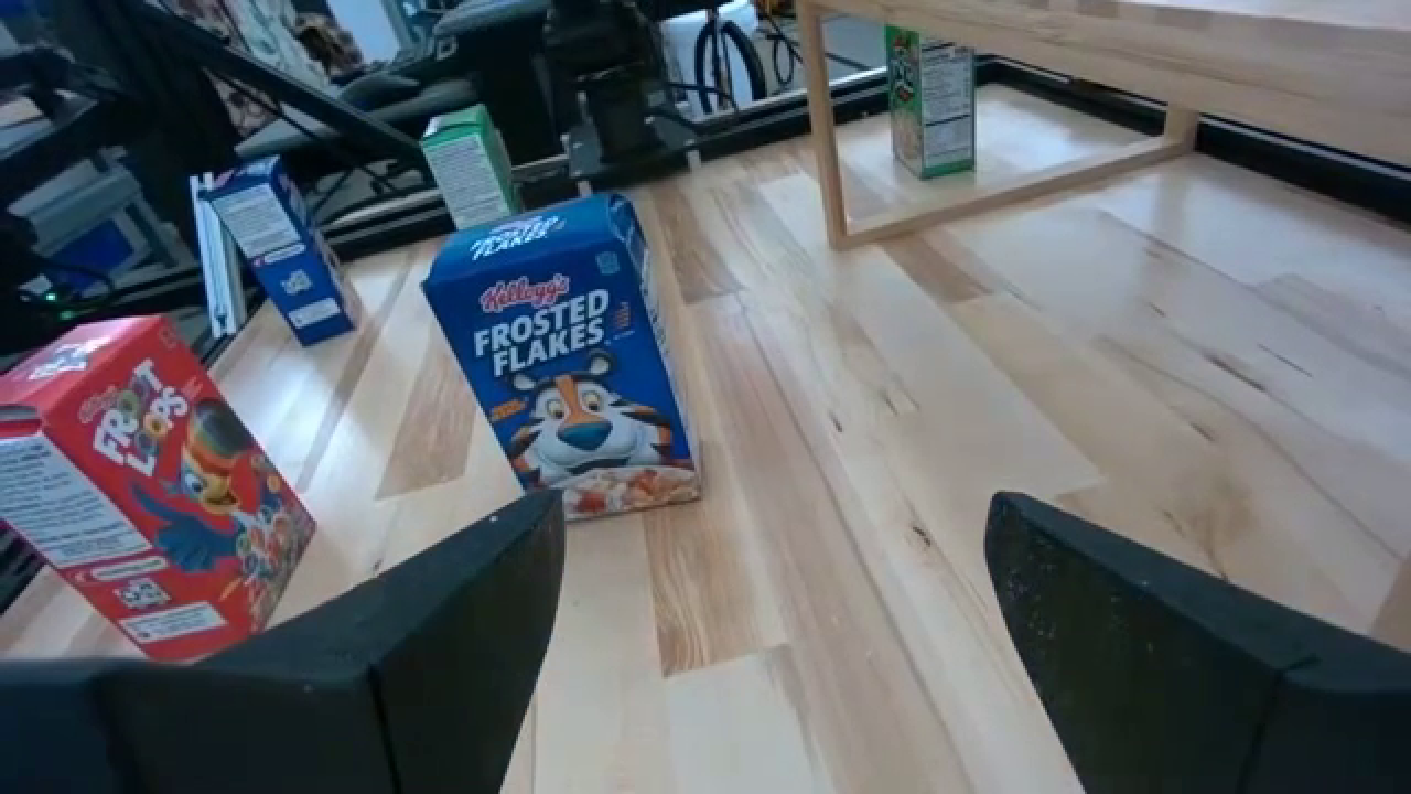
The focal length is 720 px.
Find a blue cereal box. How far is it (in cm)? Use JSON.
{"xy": [541, 296], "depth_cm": 25.3}
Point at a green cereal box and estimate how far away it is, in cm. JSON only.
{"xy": [929, 62], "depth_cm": 50.1}
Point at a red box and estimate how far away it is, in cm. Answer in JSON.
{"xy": [148, 499], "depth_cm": 25.9}
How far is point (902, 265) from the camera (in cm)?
43.7
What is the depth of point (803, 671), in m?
0.23
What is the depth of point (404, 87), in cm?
92.8
